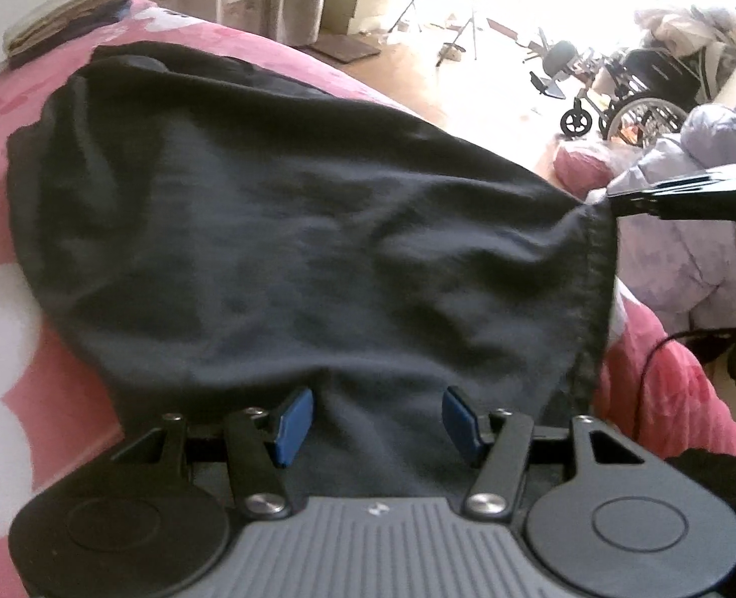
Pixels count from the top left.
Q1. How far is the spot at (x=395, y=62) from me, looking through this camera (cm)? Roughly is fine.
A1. 152 centimeters

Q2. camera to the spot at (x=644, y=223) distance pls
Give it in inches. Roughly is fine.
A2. 20 inches

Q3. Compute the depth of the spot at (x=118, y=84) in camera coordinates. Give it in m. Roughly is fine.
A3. 0.20 meters

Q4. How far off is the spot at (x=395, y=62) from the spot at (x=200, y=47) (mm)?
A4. 1494 millimeters

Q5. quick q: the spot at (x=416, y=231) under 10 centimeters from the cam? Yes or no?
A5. no

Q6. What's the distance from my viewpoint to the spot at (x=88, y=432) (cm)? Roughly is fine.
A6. 14 centimeters

